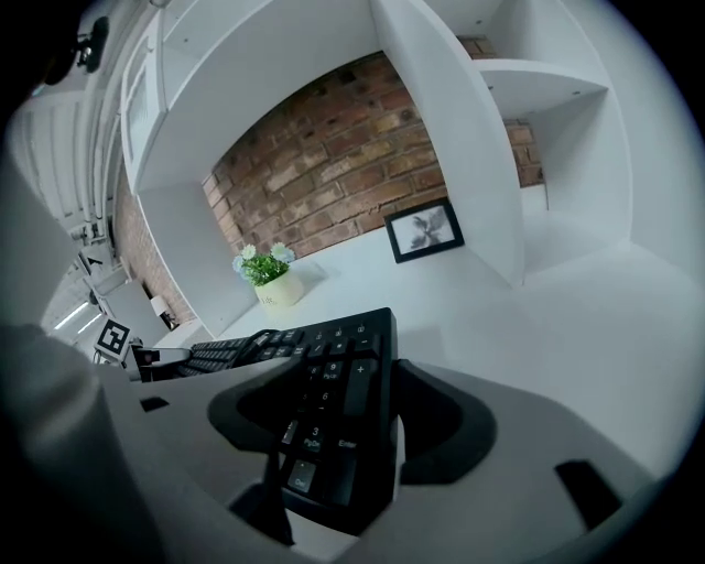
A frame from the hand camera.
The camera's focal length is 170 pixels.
In this picture, how far from the camera is the keyboard at 331,375? (in inches)
=> Roughly 4.1 inches from the viewpoint.
